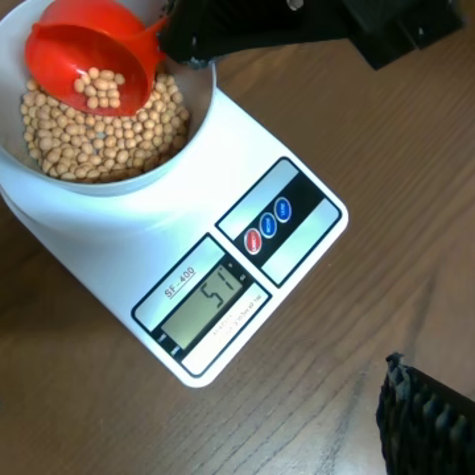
Under 500 mm from my fingertips to the white bowl at column 0, row 66? Return a boolean.

true

What 3D move, in the hand's own frame, puts the fingertips on the red plastic scoop at column 89, row 34 (mm)?

My fingers reach the red plastic scoop at column 89, row 34 once I move 49 mm left, 70 mm up and 155 mm forward.

